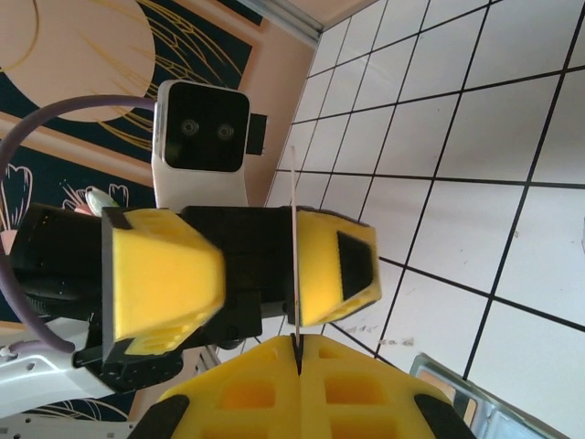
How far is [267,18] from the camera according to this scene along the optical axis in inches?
29.89

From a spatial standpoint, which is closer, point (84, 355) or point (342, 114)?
point (84, 355)

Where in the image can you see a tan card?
[294, 248]

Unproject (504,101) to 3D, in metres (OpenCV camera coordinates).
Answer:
(0.202, -0.117, 0.342)

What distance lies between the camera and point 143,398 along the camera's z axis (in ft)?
2.508

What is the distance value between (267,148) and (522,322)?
60.3 centimetres

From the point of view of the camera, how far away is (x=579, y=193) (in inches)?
10.52

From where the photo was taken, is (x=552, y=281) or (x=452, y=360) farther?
(x=452, y=360)

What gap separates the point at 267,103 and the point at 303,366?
778 mm

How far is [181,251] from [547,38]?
15.06 inches

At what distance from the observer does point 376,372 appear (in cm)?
7.0

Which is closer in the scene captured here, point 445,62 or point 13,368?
point 13,368

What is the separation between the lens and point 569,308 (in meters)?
0.252

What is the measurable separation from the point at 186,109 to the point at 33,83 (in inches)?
23.87

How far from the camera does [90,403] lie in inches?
27.13

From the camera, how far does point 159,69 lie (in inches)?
27.06

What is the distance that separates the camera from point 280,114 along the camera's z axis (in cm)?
80.7

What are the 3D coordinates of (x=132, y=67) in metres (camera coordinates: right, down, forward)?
(-0.298, -0.291, 0.667)
